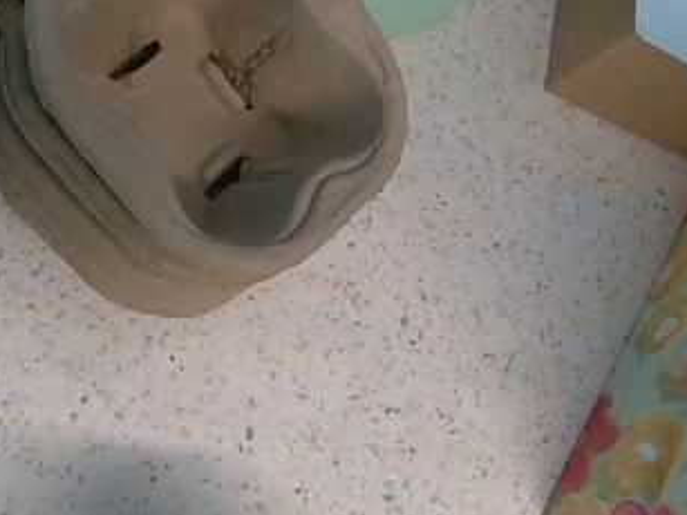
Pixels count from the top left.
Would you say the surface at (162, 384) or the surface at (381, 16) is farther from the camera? The surface at (381, 16).
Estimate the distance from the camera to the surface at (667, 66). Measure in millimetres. 407 mm.
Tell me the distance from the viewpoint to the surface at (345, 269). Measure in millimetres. 366 mm.
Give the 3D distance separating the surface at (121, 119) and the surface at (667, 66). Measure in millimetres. 271 mm.
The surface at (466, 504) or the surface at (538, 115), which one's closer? The surface at (466, 504).
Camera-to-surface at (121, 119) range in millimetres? 232 mm.
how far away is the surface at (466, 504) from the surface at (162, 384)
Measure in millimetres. 140 mm.
